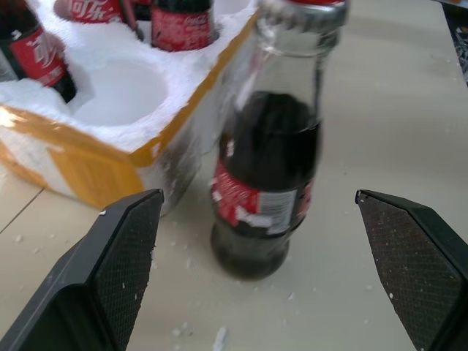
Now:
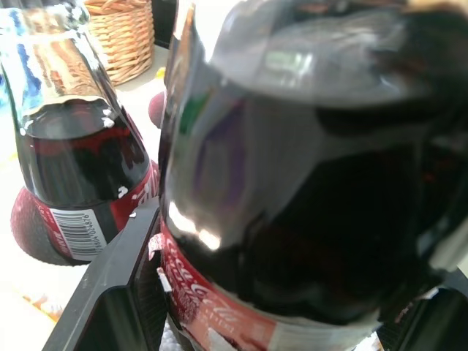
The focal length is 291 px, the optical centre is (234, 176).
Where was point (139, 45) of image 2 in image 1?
out of view
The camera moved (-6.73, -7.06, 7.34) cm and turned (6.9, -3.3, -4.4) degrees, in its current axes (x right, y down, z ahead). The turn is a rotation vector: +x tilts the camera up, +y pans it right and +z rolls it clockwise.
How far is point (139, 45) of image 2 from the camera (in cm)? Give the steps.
Same point in image 1: out of view, so can't triangulate
Depth by eye: about 42.3 cm
